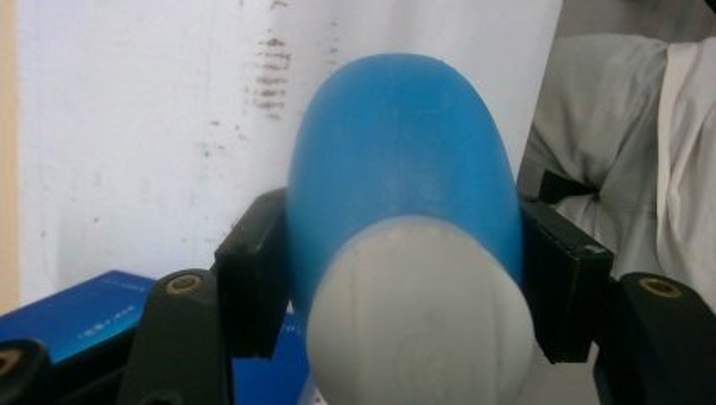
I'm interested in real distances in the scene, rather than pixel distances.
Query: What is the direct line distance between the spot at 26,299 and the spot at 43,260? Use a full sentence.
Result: Taking depth into account, the spot at 26,299 and the spot at 43,260 are 5.6 centimeters apart.
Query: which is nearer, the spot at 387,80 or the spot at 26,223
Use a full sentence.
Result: Checking the spot at 387,80 against the spot at 26,223, the one with less depth is the spot at 387,80.
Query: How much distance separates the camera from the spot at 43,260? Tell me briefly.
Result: The spot at 43,260 sits 40.4 centimeters from the camera.
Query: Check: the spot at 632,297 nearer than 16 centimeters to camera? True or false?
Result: True.
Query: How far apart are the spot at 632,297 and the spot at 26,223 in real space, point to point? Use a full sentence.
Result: A string stretched from the spot at 632,297 to the spot at 26,223 would measure 53.0 centimeters.
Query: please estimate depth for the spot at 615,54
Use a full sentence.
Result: The spot at 615,54 has a depth from the camera of 40.9 centimeters.
